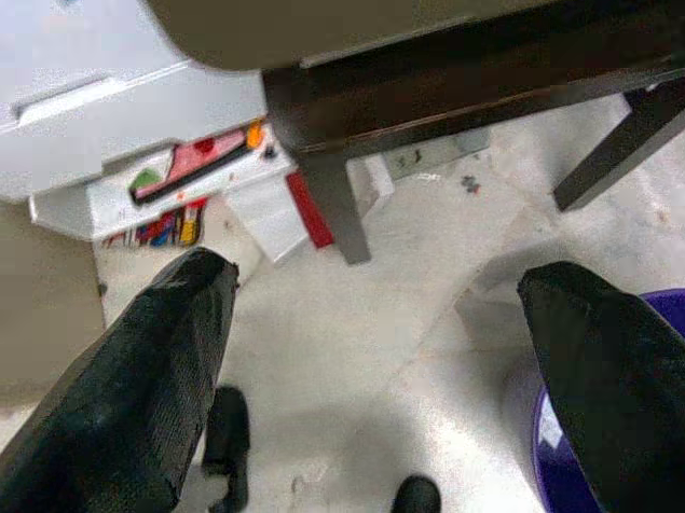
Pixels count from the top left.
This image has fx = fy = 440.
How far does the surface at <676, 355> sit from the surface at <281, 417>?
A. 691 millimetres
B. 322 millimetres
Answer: A. 691 millimetres
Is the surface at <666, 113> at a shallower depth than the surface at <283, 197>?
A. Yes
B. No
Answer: A. Yes
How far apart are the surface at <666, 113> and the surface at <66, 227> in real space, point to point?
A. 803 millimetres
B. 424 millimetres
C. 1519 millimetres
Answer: A. 803 millimetres
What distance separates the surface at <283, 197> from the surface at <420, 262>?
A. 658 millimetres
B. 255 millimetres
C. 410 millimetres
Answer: B. 255 millimetres
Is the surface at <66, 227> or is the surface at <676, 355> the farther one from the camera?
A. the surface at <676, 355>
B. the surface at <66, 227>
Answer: B. the surface at <66, 227>
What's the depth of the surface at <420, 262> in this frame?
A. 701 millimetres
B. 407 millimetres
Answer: A. 701 millimetres
